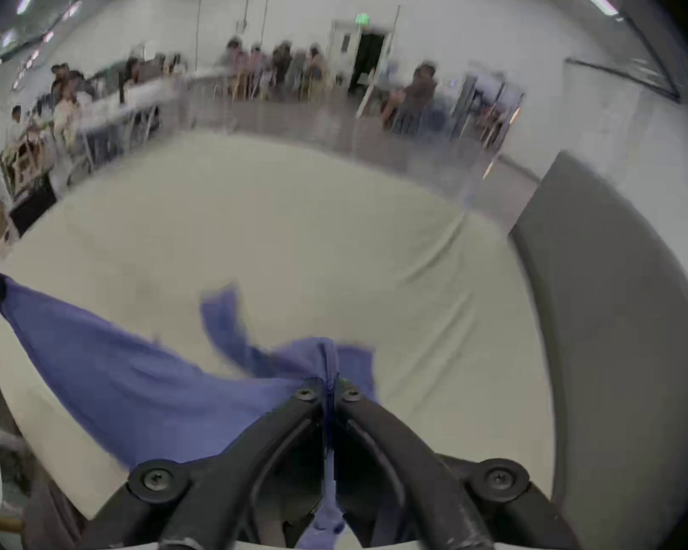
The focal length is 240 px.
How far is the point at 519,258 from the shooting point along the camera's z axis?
2.894 ft

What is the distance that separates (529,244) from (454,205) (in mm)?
404

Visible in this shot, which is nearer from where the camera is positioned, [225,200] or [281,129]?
[225,200]

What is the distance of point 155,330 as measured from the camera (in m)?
0.388

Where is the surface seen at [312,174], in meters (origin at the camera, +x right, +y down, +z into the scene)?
(-0.125, -0.415, 0.934)

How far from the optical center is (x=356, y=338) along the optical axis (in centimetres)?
49.9

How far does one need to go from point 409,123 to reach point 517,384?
4497mm

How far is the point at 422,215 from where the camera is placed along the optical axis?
913 mm

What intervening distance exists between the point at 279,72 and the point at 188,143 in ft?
11.692

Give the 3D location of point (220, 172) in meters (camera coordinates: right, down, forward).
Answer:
(-0.478, -0.408, 0.812)

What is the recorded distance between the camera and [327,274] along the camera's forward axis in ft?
1.955

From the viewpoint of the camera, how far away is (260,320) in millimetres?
471

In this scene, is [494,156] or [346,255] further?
[494,156]

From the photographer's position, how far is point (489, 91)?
4.331m

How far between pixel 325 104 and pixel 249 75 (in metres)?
1.763

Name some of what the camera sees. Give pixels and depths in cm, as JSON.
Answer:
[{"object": "cloth", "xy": [131, 373], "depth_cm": 26.1}]

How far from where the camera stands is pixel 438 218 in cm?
93.4

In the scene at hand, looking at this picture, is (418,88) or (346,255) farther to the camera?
(418,88)
